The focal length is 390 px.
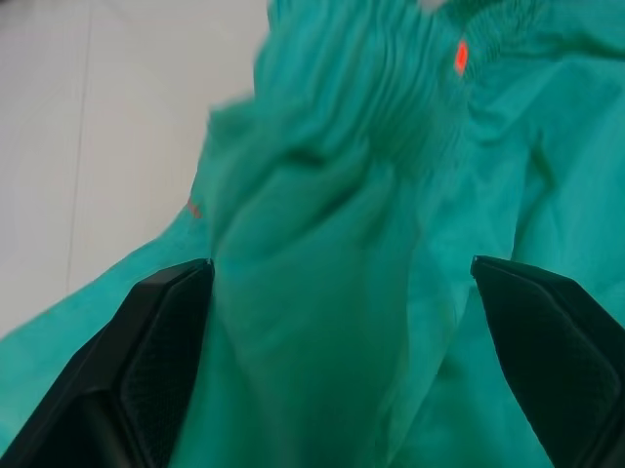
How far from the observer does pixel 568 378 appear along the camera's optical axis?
0.07 metres

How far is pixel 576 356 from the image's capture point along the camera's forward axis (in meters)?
0.07

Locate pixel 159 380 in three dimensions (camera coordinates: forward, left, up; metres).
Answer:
(0.069, 0.028, -0.027)

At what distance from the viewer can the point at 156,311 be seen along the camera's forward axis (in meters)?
0.07

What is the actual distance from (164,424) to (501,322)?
7.7 cm

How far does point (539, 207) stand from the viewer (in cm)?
13.6

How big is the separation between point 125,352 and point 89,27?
49.1cm

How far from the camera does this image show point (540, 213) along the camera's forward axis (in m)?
0.14

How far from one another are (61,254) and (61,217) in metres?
0.04

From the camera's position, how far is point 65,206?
1.011 ft

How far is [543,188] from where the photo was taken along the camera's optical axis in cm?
13.8

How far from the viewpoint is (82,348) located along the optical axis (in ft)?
0.21

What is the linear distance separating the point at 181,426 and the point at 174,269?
34 mm

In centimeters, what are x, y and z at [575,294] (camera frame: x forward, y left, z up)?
(7.2, -5.0, -1.1)

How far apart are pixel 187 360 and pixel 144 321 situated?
0.065 feet

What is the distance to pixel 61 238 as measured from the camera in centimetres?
29.4

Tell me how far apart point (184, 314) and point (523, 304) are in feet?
0.23

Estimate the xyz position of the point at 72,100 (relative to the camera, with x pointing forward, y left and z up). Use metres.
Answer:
(0.371, 0.234, 0.131)
